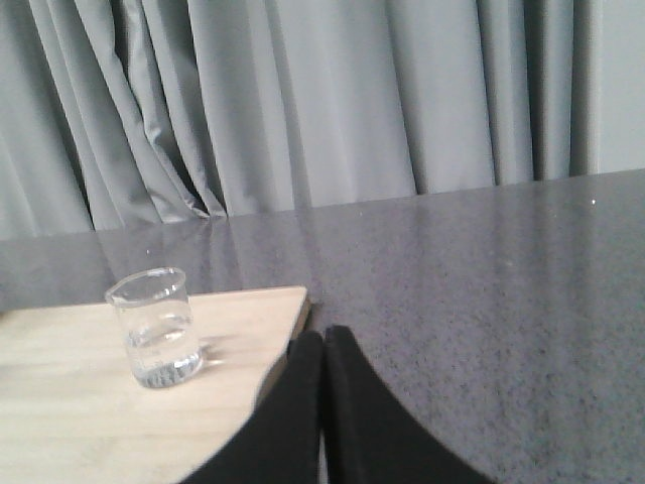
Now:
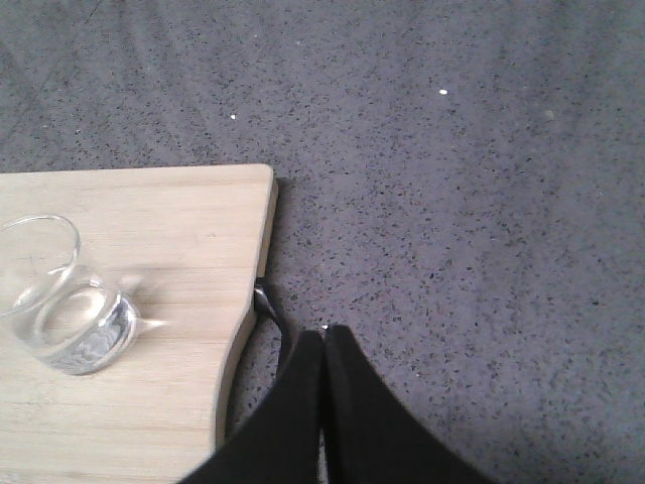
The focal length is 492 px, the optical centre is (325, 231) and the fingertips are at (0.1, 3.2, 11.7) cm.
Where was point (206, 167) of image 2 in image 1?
[261, 290]
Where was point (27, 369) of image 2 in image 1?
[122, 389]
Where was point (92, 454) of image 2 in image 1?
[163, 424]
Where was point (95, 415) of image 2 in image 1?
[167, 407]
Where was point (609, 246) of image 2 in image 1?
[552, 323]
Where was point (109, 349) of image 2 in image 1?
[183, 370]
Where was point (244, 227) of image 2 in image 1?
[284, 315]
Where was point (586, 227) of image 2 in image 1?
[535, 315]
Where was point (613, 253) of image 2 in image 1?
[555, 327]
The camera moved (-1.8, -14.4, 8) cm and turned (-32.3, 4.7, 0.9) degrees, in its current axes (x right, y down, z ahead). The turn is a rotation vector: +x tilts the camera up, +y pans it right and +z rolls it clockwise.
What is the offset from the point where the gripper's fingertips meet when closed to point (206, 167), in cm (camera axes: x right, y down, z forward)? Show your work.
In image 1: (261, 290)
Lens distortion: small
Corrected for the turn = (261, 290) rotated by (32.3, -4.7, -0.9) degrees = (208, -3)
Parallax in y = -3 − 167 = -170 px
Pixels from centre = -3 − 231 = -234 px
Depth = (focal length × move down − pixels from centre × move ahead) / parallax = (492 × (-14.4) − (-234) × 8) / (-170) = (-7084.8 − (-1872)) / (-170) = -5212.8 / (-170) = 30.7 cm
Right of the camera = (x − centre x) × depth / focal length = (206 − 325) × 30.7 / 492 = -7.4 cm
Down from the camera = (y − centre y) × depth / focal length = (167 − 231) × 30.7 / 492 = -4.0 cm
Offset = (right, down, depth) − fingertips = (-7.4, -4.0, 30.7) − (0.1, 3.2, 11.7) = (-7.5, -7.2, 19.0) cm
Is that point where the fingertips would close? no
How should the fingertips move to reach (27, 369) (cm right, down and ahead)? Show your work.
In image 1: (122, 389)
Lens distortion: small
Corrected for the turn = (122, 389) rotated by (32.3, -4.7, -0.9) degrees = (77, 108)
Parallax in y = 108 − 369 = -261 px
Pixels from centre = 108 − 231 = -123 px
Depth = (focal length × move down − pixels from centre × move ahead) / parallax = (492 × (-14.4) − (-123) × 8) / (-261) = (-7084.8 − (-984)) / (-261) = -6100.8 / (-261) = 23.4 cm
Right of the camera ≈ -14.0 cm
Down from the camera ≈ 6.5 cm
Offset = (right, down, depth) − fingertips = (-14.0, 6.5, 23.4) − (0.1, 3.2, 11.7) = (-14.1, 3.3, 11.7) cm
Is that point where the fingertips would close? no
